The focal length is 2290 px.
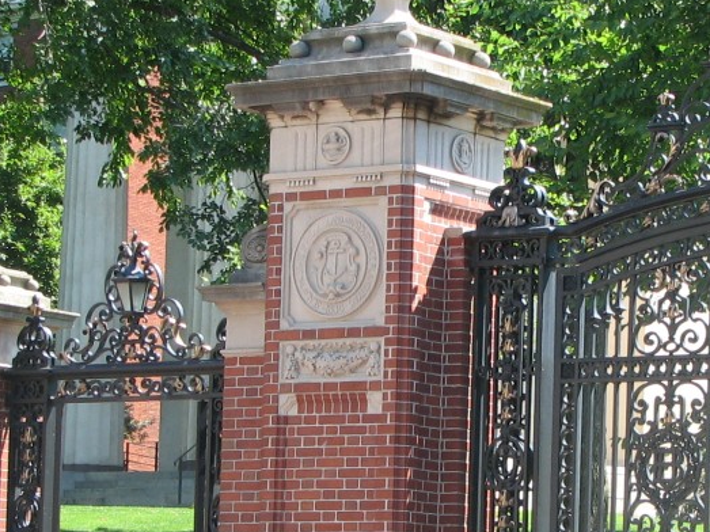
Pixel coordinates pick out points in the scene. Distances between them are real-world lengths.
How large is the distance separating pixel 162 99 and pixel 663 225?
38.7 feet

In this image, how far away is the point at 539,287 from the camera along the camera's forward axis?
12.0m

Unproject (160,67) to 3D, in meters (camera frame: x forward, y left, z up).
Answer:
(22.19, 1.86, 1.91)

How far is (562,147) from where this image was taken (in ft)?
62.3

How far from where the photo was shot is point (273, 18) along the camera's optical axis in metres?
23.3

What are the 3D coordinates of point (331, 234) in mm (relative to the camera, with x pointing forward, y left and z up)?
(12105, 121, 168)

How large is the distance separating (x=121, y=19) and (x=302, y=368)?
988 centimetres

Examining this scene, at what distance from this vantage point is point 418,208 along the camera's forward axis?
11946 millimetres

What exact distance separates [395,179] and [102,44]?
10.1 meters

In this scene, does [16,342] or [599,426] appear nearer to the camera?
[599,426]

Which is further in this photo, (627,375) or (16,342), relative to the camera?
(16,342)

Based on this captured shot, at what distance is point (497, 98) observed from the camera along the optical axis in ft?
40.2

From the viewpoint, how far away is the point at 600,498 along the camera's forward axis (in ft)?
38.2

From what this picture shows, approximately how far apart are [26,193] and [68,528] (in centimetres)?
910

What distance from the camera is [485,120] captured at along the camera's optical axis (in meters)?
12.4

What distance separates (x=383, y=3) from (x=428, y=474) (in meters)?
2.56

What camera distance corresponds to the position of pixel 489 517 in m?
12.0

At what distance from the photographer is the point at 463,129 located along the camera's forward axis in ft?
40.2

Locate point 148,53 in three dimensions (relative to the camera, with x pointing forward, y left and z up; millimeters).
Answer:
(22135, 1971, 2031)

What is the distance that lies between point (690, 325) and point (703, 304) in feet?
0.41
